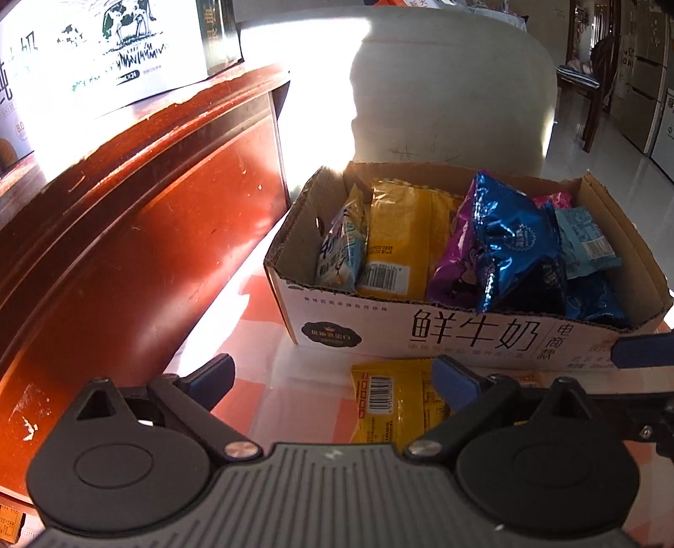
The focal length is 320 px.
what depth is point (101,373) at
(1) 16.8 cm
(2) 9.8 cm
1

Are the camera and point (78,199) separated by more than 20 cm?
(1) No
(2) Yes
1

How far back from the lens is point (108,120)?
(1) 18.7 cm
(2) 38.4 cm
1

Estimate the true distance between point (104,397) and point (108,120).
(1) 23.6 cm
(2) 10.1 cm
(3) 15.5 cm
1

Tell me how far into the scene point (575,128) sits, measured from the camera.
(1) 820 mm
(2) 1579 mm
2

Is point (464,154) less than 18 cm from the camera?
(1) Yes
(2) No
2

